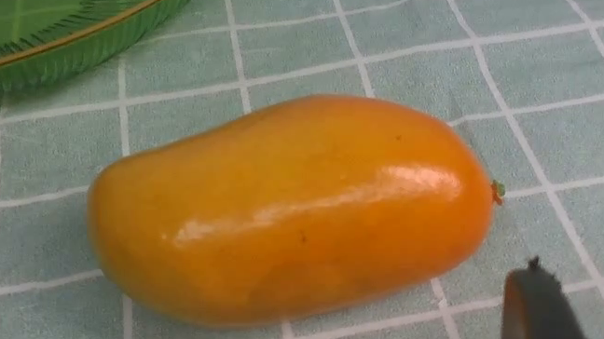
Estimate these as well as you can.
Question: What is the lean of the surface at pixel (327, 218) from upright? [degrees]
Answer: 41°

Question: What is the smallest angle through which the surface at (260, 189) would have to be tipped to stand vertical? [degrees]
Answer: 72°

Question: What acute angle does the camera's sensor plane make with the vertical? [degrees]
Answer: 45°

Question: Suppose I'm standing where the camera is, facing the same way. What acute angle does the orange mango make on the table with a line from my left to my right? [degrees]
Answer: 11°

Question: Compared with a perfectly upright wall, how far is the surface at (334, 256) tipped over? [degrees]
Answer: 21°

